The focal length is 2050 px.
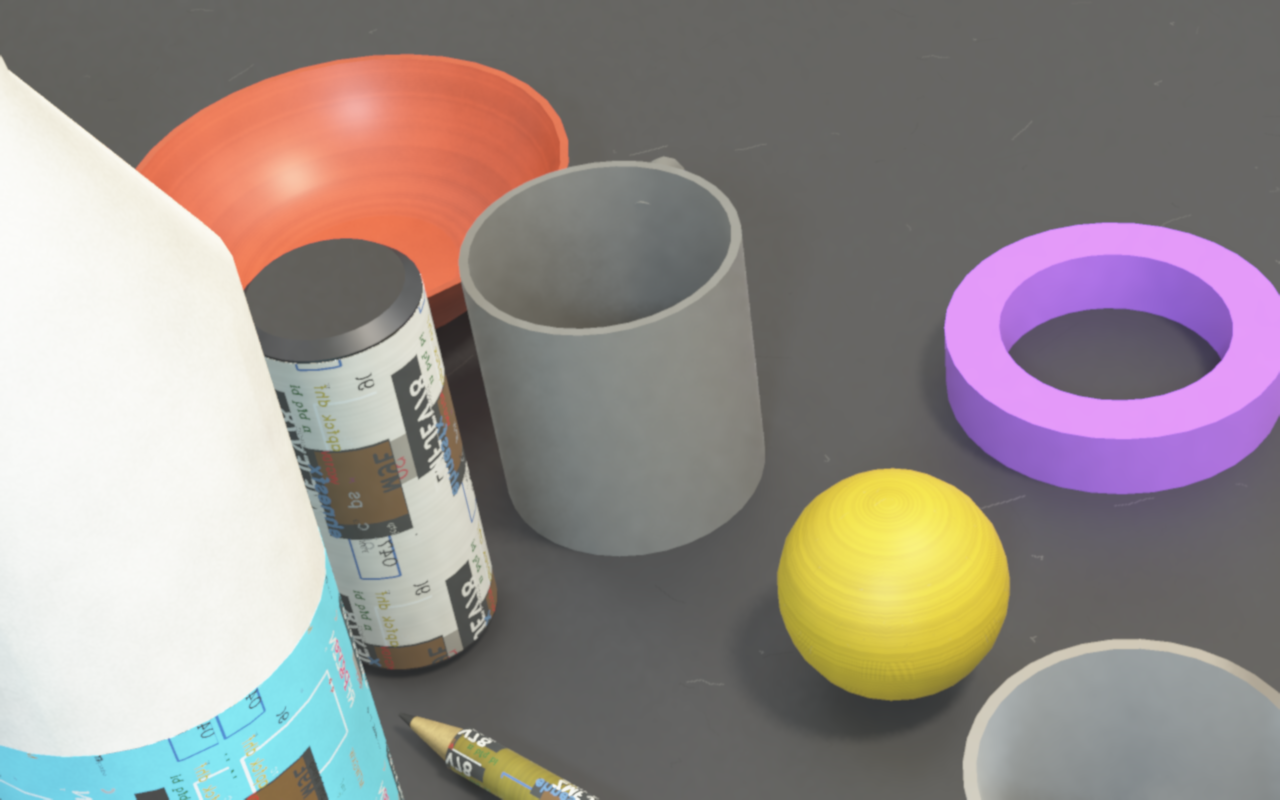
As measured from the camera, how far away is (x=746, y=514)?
669 millimetres

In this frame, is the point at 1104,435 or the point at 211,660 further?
the point at 1104,435

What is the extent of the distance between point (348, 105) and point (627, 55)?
133 millimetres

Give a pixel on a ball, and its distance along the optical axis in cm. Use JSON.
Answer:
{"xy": [893, 584], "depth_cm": 56.0}

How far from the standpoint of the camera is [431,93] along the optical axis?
818mm

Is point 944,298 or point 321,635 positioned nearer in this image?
point 321,635

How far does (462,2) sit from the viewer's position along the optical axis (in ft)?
3.085

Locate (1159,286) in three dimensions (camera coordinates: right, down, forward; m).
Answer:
(0.180, -0.039, 0.711)

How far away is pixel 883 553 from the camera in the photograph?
562 millimetres

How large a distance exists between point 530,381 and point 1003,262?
7.44 inches

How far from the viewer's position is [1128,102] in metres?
0.818

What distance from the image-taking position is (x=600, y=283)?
0.695 meters

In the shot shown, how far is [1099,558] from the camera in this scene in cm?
63.6

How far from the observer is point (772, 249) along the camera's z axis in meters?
0.774

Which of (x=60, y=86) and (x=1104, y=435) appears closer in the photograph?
(x=1104, y=435)

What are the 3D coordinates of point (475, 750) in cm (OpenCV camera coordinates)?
(-4.8, 10.1, 59.2)

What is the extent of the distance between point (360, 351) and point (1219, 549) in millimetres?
274

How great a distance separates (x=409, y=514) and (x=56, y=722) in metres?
0.187
